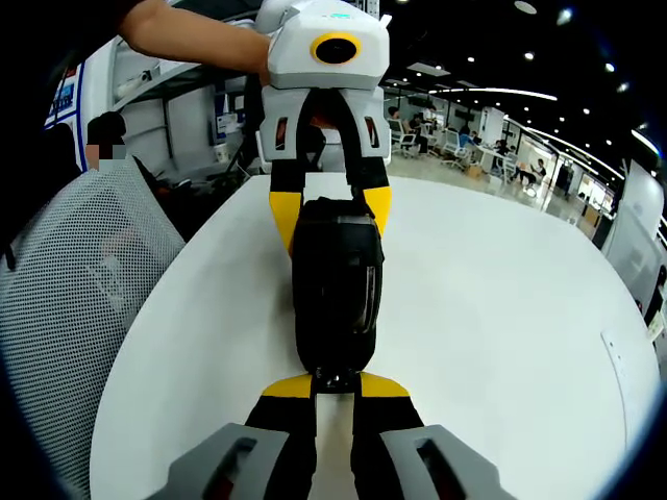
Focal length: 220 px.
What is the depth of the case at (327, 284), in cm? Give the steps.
Actual size ≈ 4.4 cm
Edge pixels: (293, 284), (381, 284)
Apparent size = 381 − 293 = 88 px
Distance from the camera = focal length × actual size / apparent size = 220 × 4.4 / 88 = 11.0 cm
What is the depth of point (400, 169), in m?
3.10
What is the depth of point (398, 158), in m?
3.64
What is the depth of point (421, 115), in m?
4.05
